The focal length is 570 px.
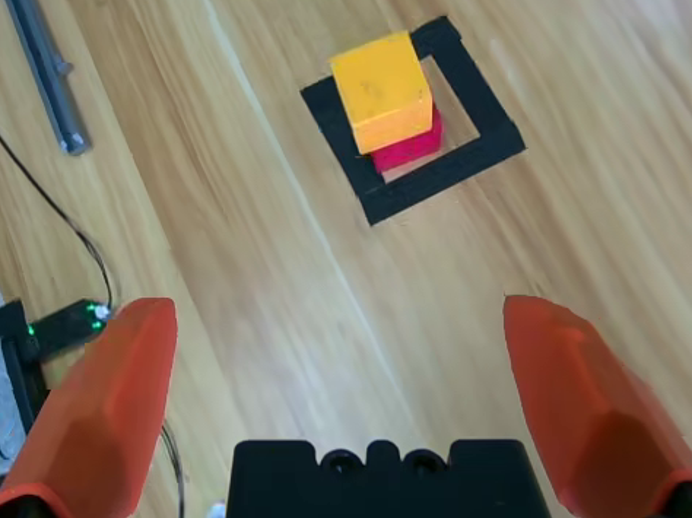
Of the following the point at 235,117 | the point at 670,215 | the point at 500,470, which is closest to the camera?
the point at 500,470

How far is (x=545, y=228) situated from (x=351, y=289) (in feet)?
0.383

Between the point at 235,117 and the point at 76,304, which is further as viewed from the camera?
the point at 235,117

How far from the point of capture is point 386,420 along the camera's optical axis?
1.060ft

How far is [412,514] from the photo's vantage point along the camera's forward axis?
0.234 feet

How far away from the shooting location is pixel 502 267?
1.091 feet

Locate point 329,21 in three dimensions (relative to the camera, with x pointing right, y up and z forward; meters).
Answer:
(-0.011, 0.155, 0.380)

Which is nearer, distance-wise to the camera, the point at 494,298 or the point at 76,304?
the point at 494,298

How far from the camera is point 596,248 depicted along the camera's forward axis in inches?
12.91

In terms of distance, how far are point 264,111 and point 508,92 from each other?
152mm

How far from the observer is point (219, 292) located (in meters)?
0.352

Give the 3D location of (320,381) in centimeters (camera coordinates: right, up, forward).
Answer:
(-1.5, -7.2, 33.2)

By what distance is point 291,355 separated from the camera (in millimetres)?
338

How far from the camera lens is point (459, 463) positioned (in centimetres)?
7.9

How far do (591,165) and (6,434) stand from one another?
15.04 inches

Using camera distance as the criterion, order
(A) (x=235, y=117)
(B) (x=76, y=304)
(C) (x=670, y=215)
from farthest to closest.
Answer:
(A) (x=235, y=117), (B) (x=76, y=304), (C) (x=670, y=215)

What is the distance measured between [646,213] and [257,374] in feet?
0.788

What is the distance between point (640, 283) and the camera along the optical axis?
0.321m

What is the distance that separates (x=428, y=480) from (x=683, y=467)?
45mm

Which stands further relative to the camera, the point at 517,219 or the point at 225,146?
the point at 225,146

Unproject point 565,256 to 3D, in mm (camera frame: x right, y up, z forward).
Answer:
(124, 1, 329)

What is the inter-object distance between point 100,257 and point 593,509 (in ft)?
1.102

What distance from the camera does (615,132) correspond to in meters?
0.340
